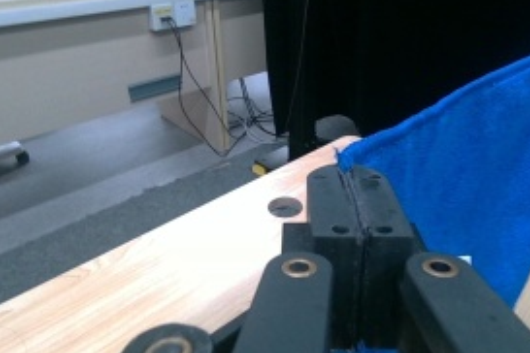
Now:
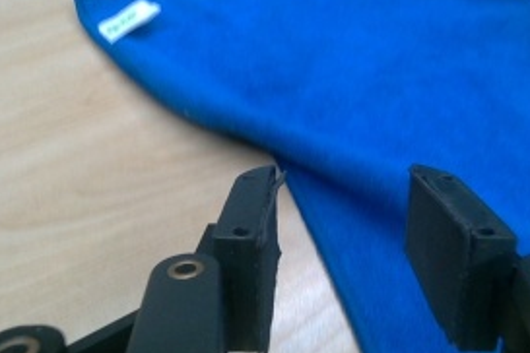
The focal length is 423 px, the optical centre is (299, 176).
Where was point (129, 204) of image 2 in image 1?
out of view
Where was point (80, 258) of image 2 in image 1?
out of view
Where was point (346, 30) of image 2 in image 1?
hidden
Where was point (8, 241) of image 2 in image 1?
out of view
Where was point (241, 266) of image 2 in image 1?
on the gripper
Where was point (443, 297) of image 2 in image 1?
on the gripper
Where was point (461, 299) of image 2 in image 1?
on the gripper
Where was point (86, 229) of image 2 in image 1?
out of view
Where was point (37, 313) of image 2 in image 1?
out of view
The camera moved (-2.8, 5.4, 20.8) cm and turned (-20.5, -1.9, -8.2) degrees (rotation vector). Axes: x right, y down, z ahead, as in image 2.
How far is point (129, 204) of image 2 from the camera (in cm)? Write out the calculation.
In image 1: out of view, so can't triangulate
Depth ≈ 18.0 cm
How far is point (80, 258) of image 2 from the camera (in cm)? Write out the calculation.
In image 1: out of view, so can't triangulate
Depth ≈ 16.3 cm
